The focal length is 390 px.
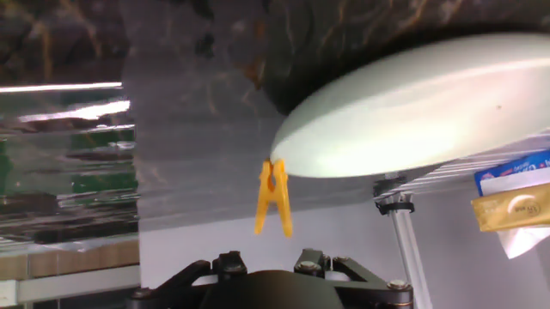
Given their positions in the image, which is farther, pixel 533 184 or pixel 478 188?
pixel 478 188

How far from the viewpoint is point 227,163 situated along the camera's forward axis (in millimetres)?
357

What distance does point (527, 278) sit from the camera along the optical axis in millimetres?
958

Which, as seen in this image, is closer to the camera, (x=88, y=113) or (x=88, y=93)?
(x=88, y=93)

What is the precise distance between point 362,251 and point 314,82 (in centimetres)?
78.6

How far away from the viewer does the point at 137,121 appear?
0.770 ft

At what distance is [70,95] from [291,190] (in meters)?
0.374

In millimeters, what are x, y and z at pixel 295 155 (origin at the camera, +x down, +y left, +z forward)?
(3, -12, 261)

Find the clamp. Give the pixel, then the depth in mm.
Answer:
[274, 197], 267 mm

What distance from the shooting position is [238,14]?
0.481 ft

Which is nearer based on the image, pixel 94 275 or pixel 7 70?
pixel 7 70

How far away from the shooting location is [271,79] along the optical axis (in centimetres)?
20.5

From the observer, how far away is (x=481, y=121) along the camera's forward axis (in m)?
0.272

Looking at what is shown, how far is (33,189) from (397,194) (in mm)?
581

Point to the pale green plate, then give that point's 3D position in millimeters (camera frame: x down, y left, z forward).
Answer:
[412,102], at (-32, -90, 260)

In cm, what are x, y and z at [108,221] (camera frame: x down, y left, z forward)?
(10.4, 24.6, 56.9)

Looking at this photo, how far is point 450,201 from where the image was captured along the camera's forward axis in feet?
3.167

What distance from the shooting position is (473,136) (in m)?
0.282

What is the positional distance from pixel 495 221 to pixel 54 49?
2.008 feet
